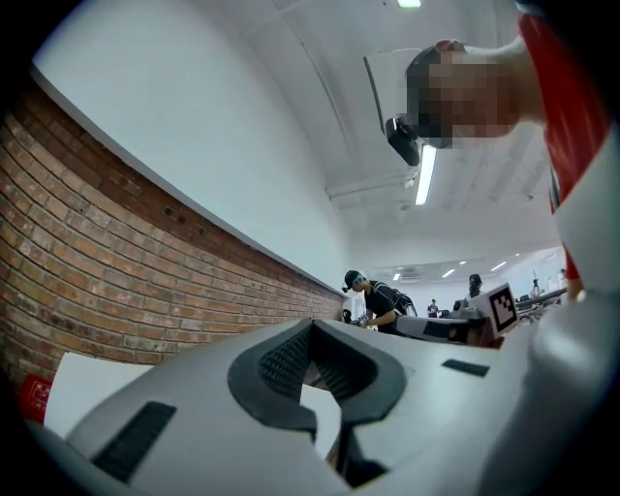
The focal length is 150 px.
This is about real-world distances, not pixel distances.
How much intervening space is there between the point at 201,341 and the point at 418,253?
3.837 meters

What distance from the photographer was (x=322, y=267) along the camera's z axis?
5.890 feet

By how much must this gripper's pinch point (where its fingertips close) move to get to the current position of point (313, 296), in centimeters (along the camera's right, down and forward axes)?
(4.3, 56.7, 172.7)

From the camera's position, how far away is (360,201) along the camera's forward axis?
108.90 inches

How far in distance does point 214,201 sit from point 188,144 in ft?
1.013

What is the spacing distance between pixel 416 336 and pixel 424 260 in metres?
3.594

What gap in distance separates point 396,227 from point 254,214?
11.460 ft

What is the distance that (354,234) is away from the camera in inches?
147.07

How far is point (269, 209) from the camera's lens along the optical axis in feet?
3.296

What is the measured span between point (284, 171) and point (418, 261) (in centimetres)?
326.6

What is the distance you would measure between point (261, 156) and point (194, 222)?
2.167 feet

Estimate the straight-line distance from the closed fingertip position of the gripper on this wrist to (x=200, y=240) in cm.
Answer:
81.6

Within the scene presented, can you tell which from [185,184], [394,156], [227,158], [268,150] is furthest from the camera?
[394,156]

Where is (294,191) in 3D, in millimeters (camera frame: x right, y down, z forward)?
(-138, -551, 1345)

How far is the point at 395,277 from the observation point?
13.582ft

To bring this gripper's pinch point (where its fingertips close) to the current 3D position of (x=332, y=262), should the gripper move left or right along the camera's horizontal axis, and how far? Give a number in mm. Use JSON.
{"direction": "right", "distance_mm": 344}

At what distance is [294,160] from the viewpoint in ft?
4.509

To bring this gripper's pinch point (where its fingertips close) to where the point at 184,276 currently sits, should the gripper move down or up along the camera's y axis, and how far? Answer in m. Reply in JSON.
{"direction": "down", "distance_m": 0.081}

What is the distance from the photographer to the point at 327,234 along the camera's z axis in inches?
82.31

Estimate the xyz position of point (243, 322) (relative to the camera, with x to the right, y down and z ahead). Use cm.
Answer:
(-43.3, 48.3, 86.3)

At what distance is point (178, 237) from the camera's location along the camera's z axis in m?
0.568

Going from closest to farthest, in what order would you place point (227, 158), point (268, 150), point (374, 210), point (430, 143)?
point (227, 158)
point (268, 150)
point (430, 143)
point (374, 210)

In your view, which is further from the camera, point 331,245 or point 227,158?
point 331,245

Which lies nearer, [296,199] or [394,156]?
[296,199]

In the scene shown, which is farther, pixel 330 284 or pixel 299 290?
pixel 330 284

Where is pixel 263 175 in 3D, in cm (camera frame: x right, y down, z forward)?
(-32.9, -52.0, 95.5)

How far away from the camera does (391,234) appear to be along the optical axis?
3.301 meters
